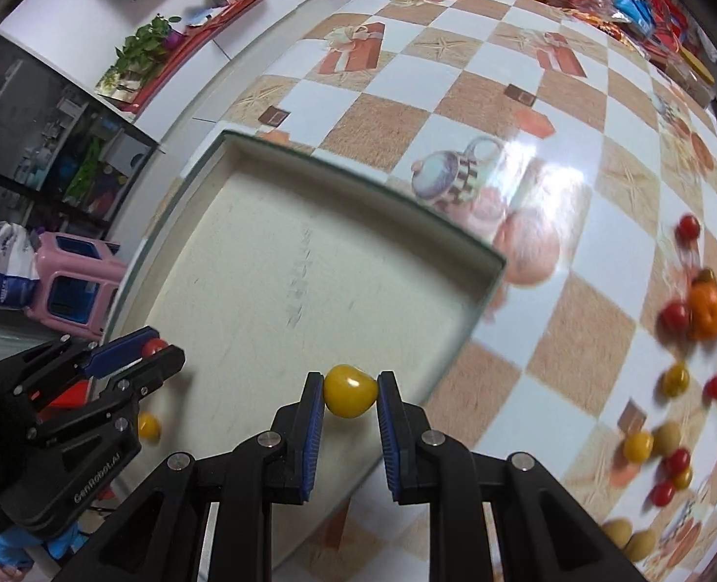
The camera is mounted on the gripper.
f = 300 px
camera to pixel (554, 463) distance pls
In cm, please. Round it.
13 centimetres
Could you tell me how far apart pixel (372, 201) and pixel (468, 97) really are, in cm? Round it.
13 centimetres
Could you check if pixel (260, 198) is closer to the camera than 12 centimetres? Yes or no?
No
